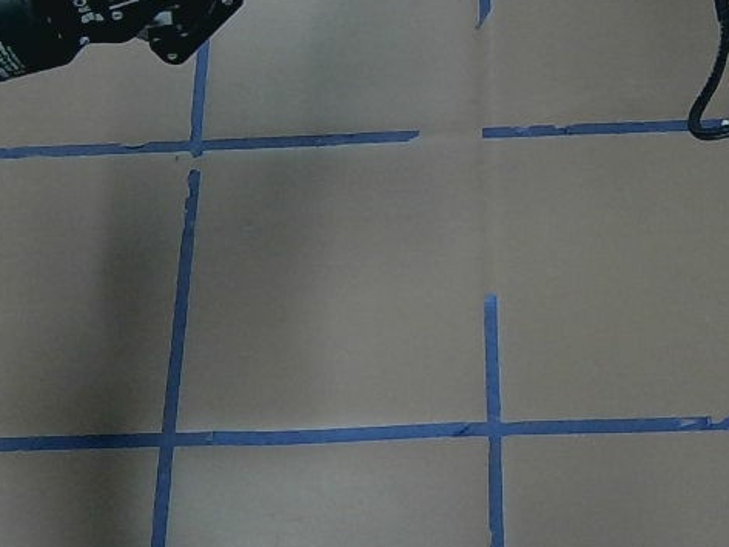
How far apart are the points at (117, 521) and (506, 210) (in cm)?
36.7
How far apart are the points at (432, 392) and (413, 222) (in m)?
0.137
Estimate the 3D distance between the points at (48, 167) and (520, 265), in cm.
40.1
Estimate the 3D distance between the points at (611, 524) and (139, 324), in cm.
38.4
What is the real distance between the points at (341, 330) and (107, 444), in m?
0.190
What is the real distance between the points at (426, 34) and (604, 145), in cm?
18.3
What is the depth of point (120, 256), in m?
0.860
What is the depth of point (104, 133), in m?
0.904
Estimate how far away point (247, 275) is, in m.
0.843
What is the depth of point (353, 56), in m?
0.920
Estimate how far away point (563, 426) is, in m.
0.779
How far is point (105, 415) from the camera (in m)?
0.803
